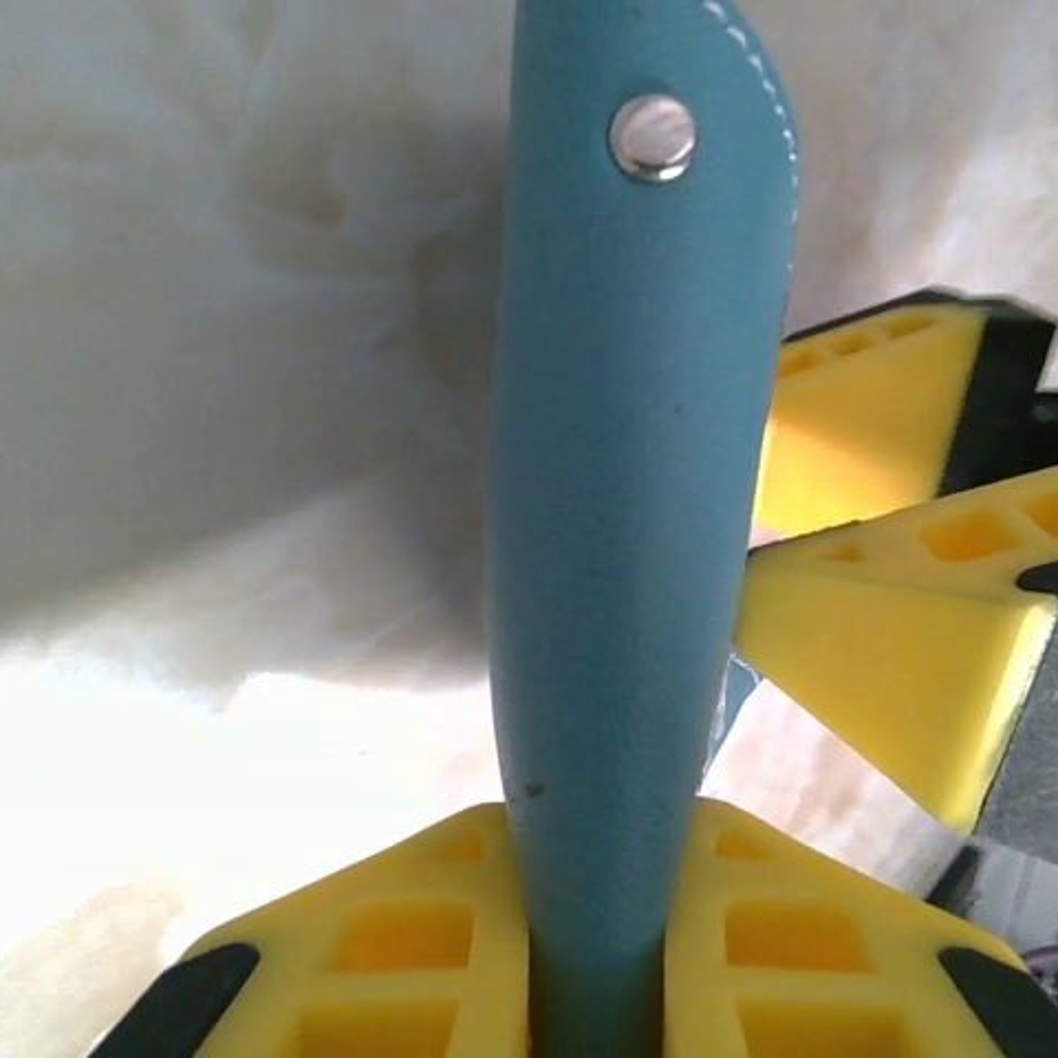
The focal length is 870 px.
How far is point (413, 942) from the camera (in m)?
0.069
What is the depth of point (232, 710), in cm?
12.1
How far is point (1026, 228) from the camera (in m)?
0.307
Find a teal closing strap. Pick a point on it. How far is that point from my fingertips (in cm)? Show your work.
Where the fingertips would meet: at (596, 852), depth ≈ 9.4 cm
Teal closing strap: at (640, 287), depth ≈ 5.5 cm
Forward = object depth - fingertip depth = 5.5 - 9.4 = -3.9 cm
Right of the fingertips ≈ 0.2 cm
Down from the fingertips ≈ -5.0 cm
Total distance = sqrt(forward^2 + right^2 + down^2) = sqrt((-3.9)^2 + 0.2^2 + (-5.0)^2) = 6.3 cm
